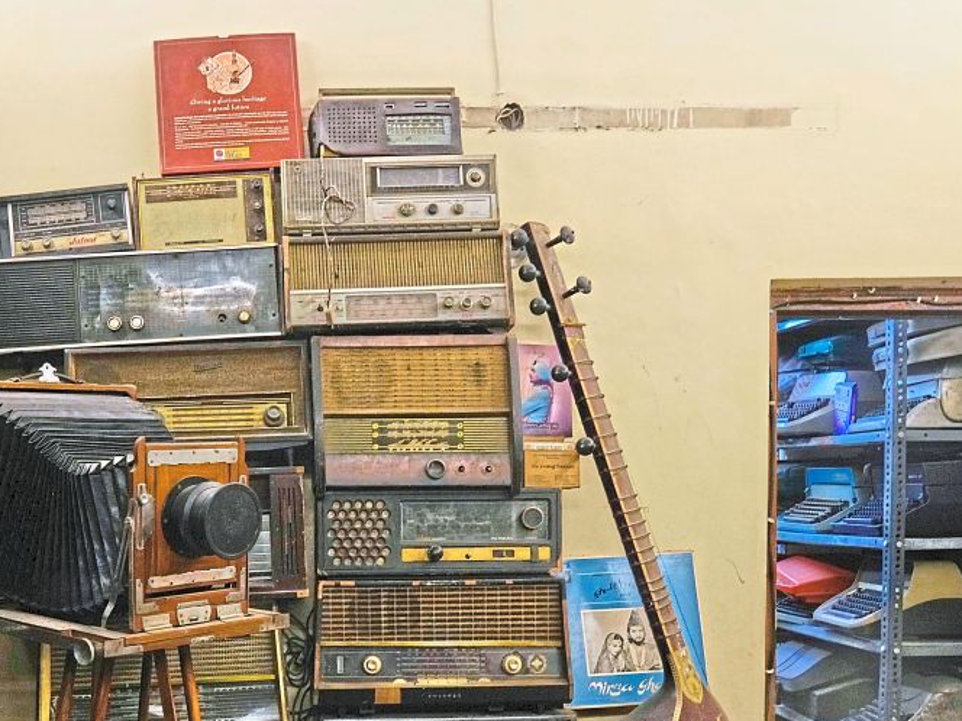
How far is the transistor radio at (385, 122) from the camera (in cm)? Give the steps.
Opposite edges: (308, 122), (462, 122)
Real size ~ 31.7 cm
Apparent size = 462 - 308 = 154 px
Focal length ~ 1200 px
Depth = focal length * real size / apparent size = 1200 * 31.7 / 154 = 247.0 cm
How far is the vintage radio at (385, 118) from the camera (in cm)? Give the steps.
Opposite edges: (308, 122), (462, 122)
Real size ~ 31.7 cm
Apparent size = 462 - 308 = 154 px
Depth = focal length * real size / apparent size = 1200 * 31.7 / 154 = 247.0 cm
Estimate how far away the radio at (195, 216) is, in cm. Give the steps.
Opposite edges: (133, 215), (274, 208)
Real size ~ 28.1 cm
Apparent size = sqrt((274 - 133)**2 + (215 - 208)**2) = 141 px
Depth = focal length * real size / apparent size = 1200 * 28.1 / 141 = 239.1 cm
